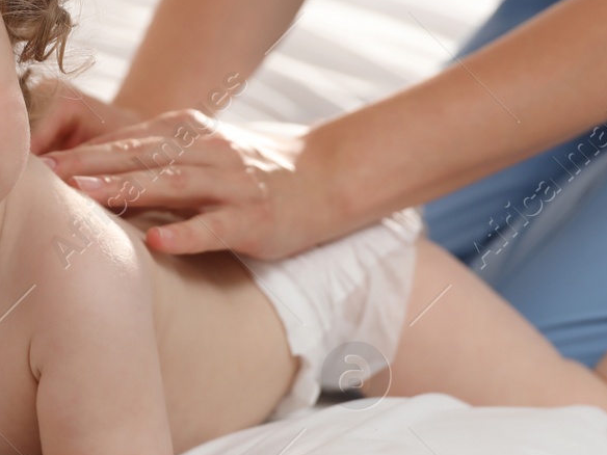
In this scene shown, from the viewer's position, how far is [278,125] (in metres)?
1.05

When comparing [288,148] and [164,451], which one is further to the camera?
[288,148]

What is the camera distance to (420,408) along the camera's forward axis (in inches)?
33.5

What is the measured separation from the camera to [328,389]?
3.41 feet

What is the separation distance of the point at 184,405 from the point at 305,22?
0.74 meters

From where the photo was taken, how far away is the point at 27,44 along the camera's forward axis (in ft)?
2.89

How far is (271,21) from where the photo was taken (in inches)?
48.2

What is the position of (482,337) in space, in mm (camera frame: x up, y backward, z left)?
(-78, -1004, -126)

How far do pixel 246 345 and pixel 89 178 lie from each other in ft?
0.52

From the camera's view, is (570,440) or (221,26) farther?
(221,26)

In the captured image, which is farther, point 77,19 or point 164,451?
point 77,19

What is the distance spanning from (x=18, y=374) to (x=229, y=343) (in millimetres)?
160

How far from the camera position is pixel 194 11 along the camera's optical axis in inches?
46.3

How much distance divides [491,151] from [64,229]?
1.06 ft

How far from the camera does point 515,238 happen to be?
1248 mm

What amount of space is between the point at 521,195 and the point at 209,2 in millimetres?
334

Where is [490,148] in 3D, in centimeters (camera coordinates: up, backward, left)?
(6, -98, -13)

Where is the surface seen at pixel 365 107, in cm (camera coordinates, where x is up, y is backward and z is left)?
(9, -98, -4)

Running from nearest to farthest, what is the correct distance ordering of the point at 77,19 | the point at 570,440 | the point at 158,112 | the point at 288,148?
the point at 570,440 < the point at 288,148 < the point at 158,112 < the point at 77,19

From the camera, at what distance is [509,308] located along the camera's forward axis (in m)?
1.03

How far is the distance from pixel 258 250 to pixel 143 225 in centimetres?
8

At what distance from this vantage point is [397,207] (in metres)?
0.97

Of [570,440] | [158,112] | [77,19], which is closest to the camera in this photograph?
[570,440]
